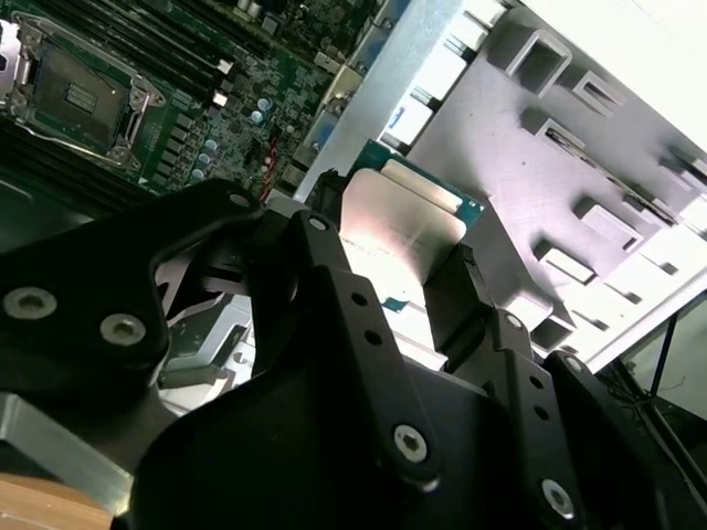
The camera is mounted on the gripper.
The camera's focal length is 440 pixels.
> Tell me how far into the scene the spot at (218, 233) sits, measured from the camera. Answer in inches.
3.9in
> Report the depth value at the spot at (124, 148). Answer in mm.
316mm
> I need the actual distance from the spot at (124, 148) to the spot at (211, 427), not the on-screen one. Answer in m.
0.313m
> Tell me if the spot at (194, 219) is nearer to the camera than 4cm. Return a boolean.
false
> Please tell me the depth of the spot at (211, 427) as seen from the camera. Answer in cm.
6.1cm
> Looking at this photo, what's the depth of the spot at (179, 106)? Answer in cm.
30.4cm
